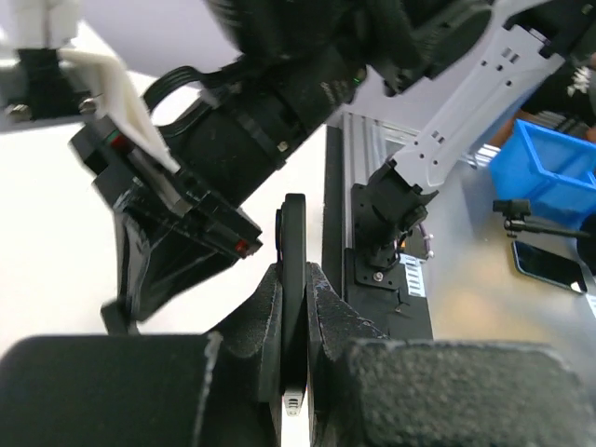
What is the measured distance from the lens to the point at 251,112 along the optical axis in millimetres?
178

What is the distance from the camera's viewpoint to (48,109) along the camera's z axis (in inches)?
4.38

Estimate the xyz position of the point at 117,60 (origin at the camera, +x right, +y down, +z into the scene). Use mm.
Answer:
(-60, -55, 118)

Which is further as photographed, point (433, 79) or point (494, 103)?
point (494, 103)

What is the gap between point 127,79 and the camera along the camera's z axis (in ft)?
0.405

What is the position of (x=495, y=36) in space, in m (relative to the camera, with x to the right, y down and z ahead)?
(0.196, -0.193, 0.362)

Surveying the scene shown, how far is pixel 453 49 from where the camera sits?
0.193 meters

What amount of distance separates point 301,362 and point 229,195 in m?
0.104

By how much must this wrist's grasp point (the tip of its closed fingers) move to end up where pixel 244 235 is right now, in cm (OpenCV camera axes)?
(-2.9, -1.4, 5.4)

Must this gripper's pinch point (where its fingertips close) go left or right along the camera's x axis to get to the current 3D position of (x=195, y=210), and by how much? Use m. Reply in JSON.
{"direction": "left", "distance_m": 0.048}

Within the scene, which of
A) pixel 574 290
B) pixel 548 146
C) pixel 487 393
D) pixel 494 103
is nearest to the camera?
pixel 487 393

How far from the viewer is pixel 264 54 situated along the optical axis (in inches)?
6.06

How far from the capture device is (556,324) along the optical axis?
60.4 cm

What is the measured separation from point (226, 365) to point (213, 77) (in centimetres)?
16.6

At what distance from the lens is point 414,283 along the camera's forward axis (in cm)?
56.8

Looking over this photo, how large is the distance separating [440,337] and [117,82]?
1.716ft

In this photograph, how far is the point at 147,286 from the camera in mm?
209

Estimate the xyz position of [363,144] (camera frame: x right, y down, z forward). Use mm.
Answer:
(128, -170, 734)

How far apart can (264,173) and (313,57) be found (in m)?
0.062

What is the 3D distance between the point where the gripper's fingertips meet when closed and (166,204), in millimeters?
63

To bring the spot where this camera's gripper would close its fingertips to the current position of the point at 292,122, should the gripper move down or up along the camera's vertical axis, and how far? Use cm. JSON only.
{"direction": "up", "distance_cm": 7.2}

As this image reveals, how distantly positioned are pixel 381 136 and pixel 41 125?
715 millimetres

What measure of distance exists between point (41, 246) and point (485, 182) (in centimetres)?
79.2

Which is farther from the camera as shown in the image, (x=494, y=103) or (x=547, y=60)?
(x=494, y=103)

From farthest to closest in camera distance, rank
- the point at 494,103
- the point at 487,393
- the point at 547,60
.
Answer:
the point at 494,103
the point at 547,60
the point at 487,393

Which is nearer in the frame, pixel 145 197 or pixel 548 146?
pixel 145 197

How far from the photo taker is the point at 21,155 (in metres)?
0.503
